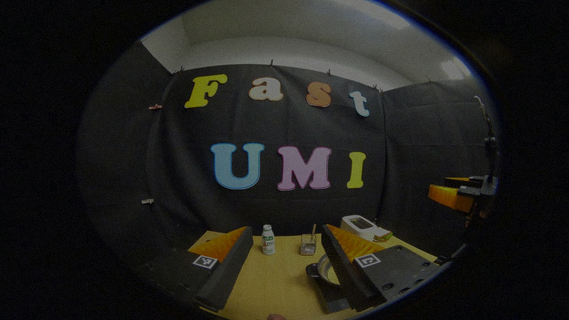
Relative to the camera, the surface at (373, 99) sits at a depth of 100.6 cm.
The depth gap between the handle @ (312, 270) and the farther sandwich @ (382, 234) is 15.9 cm.
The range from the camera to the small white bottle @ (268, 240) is 56.5 cm.
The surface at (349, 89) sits 97.8 cm from the camera.
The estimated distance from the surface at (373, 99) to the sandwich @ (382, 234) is 123.9 cm.
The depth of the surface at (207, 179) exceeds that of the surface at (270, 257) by 25.0 cm.
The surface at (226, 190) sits 82.1 cm from the camera.
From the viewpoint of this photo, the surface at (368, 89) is 101.6 cm away.
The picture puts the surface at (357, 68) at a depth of 107.7 cm.
